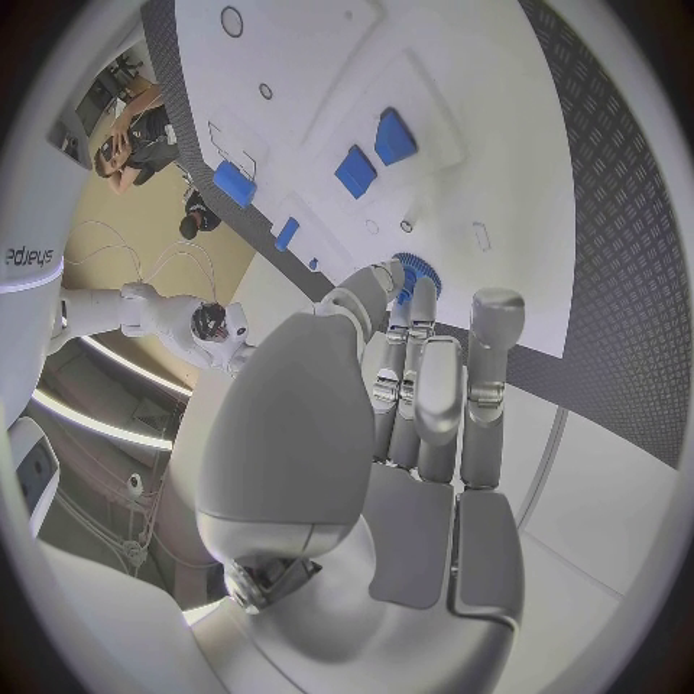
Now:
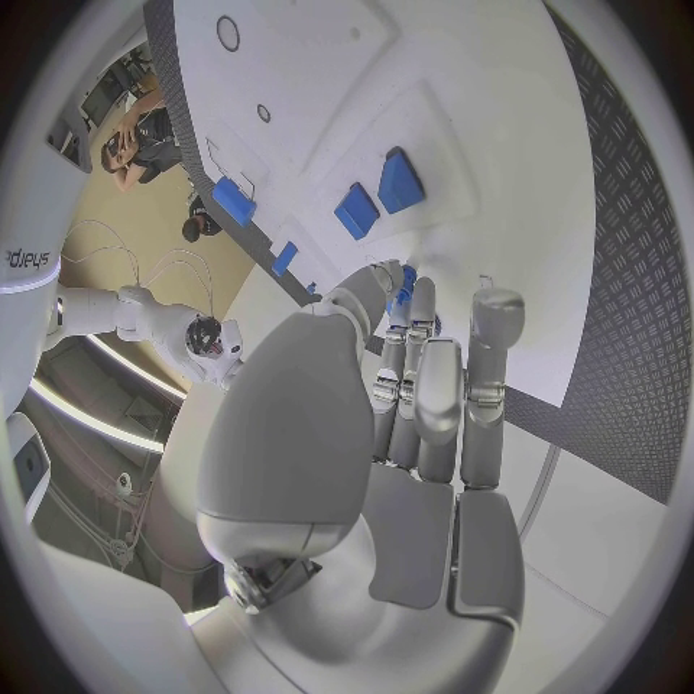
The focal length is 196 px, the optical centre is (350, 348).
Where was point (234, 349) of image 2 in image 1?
[240, 331]
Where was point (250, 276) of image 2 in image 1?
[252, 264]
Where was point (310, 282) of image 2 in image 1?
[311, 258]
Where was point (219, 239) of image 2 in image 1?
[218, 231]
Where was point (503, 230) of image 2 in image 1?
[491, 174]
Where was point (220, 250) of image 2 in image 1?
[220, 241]
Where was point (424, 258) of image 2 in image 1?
[420, 212]
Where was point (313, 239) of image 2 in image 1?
[314, 211]
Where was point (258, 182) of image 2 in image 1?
[259, 160]
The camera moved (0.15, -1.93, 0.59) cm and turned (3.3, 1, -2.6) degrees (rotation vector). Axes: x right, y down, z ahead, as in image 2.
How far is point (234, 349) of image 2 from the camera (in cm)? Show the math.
Match in image 1: (240, 331)
Lens distortion: too large to triangulate
Depth by eye ≈ 31.9 cm
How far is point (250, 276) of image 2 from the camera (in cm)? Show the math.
Match in image 1: (252, 264)
Lens distortion: too large to triangulate
Depth by eye ≈ 170.1 cm
